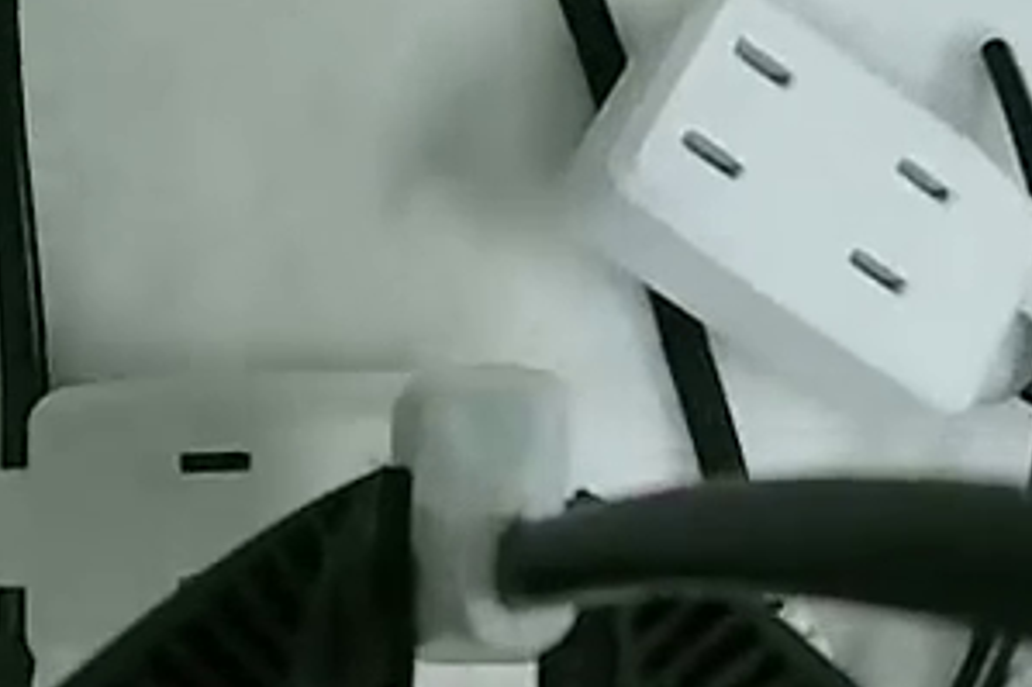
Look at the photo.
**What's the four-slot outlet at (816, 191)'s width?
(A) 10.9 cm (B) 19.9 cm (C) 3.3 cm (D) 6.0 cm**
C

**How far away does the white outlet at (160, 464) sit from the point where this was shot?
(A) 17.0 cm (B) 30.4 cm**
A

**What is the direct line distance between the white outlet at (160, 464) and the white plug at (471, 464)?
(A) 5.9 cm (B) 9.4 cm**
A

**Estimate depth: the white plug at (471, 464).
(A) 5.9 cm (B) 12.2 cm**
B

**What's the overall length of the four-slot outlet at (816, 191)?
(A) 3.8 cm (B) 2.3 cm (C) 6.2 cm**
C

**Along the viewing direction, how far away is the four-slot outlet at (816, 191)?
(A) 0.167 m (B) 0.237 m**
A

